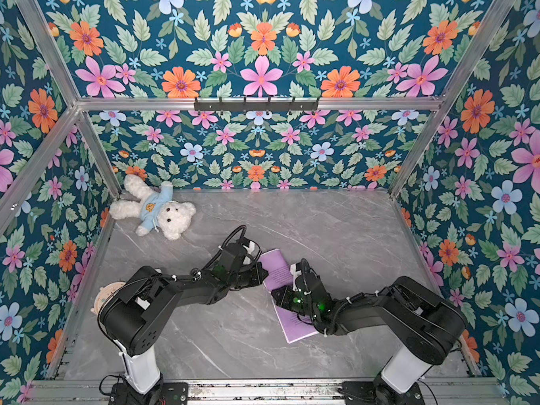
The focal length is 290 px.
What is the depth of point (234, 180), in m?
1.222
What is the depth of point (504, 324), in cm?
76.0
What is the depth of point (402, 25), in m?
0.786
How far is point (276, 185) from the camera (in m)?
1.246
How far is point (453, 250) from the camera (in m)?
0.942
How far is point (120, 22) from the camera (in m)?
0.776
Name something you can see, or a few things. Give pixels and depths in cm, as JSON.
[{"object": "black hook rail on frame", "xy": [220, 106], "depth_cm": 93.2}, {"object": "white teddy bear blue shirt", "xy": [156, 208], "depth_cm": 105.5}, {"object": "aluminium front mounting rail", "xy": [46, 400], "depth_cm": 76.3}]
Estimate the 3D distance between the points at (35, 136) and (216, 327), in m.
0.742
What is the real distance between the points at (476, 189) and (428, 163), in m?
0.236
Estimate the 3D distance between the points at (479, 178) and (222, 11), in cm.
84.8
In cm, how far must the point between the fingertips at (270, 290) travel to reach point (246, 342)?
17.7
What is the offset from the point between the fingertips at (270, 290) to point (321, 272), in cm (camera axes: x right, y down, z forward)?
17.6, -5.0, 4.2
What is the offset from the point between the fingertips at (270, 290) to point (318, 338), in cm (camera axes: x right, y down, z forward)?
13.0, 11.9, -8.6
